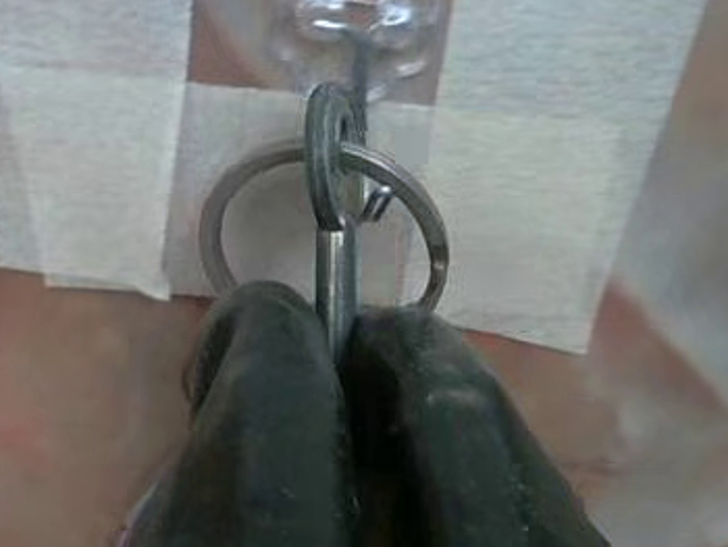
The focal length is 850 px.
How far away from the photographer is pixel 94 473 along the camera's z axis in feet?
0.502

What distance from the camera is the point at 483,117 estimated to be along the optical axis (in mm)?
123

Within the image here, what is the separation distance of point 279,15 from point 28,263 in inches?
2.15

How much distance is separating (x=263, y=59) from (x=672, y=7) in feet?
0.182

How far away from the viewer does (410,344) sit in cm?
9.4

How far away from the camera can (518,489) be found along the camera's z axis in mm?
66

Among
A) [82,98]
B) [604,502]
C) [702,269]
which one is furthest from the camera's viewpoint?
[604,502]

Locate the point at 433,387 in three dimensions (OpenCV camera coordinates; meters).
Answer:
(0.006, 0.010, 0.076)

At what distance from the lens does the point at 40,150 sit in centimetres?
11.6

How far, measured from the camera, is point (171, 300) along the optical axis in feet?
0.436

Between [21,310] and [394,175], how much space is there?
64 mm

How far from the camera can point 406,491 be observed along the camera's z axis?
0.068 metres

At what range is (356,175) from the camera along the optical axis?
122 millimetres

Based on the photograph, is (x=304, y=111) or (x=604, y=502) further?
(x=604, y=502)

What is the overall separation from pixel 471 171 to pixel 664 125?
2.8 centimetres

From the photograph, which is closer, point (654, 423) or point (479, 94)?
point (479, 94)

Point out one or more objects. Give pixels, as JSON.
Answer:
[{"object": "clear plastic hook", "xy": [360, 7]}, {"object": "metal key ring", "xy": [427, 225]}]

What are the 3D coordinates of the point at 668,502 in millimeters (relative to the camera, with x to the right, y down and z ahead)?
(61, 46, 176)
